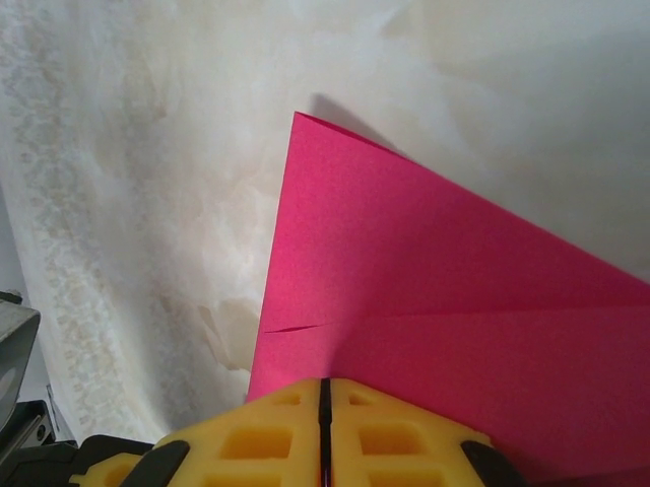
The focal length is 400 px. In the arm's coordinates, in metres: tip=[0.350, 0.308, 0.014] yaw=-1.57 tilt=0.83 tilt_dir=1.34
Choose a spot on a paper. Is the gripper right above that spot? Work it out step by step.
Paper: at (427, 275)
Spot straight below the gripper: (337, 392)
Error right in the picture ~ 0.022 m
Error up in the picture ~ 0.036 m
Picture right, in the arm's axes = (cos(yaw), sin(yaw)) = (cos(-1.57), sin(-1.57)) = (0.001, -1.000)
Picture up, in the arm's axes = (-sin(yaw), cos(yaw)) = (1.000, 0.001)
Move = error right * picture right + error up * picture up = 0.022 * (0.001, -1.000) + 0.036 * (1.000, 0.001) = (0.036, -0.022) m
Target = tip + move = (0.350, 0.308) + (0.036, -0.022) = (0.386, 0.286) m
Distance to move = sqrt(0.036**2 + (-0.022)**2) = 0.042 m
Lined up (within 0.02 m)? 0.042 >= 0.02, so no
